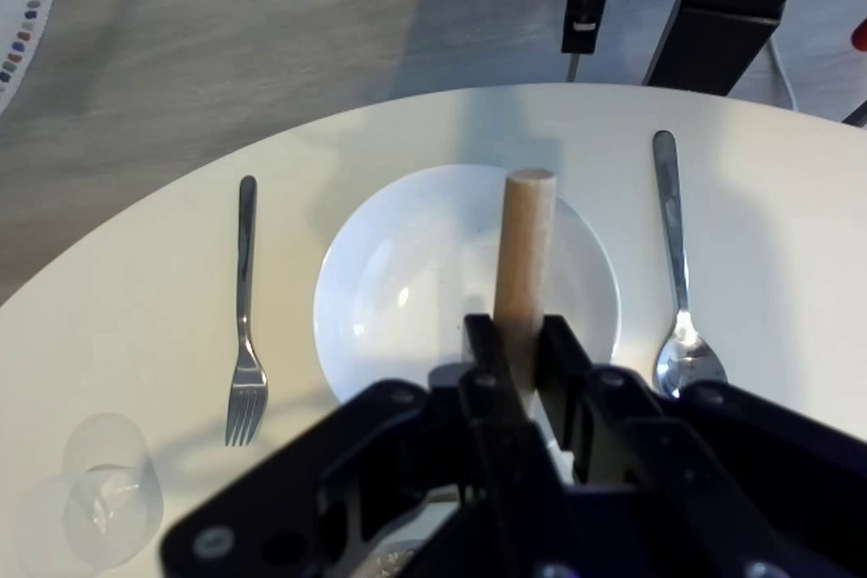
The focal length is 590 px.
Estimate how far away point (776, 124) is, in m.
0.376
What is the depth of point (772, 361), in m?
0.354
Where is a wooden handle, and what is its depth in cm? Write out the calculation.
Position in the image: (527, 215)
Endpoints: (496, 284), (543, 289)
Span in the image = sqrt((543 - 496)**2 + (289 - 284)**2) = 47 px
Actual span ~ 1.2 cm
Distance = focal length * actual span / span in the image = 590 * 1.2 / 47 = 15.1 cm
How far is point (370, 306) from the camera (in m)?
0.381
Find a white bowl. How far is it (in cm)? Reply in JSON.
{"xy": [410, 262], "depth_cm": 38.3}
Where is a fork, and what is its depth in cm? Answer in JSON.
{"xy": [250, 392], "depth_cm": 41.2}
